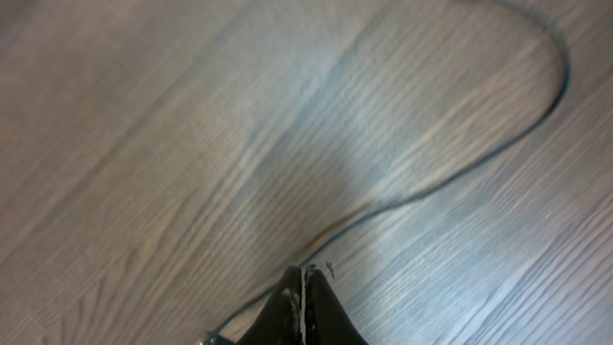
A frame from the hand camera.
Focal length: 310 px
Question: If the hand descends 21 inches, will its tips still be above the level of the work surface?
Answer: nope

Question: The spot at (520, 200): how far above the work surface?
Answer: 0.0 inches

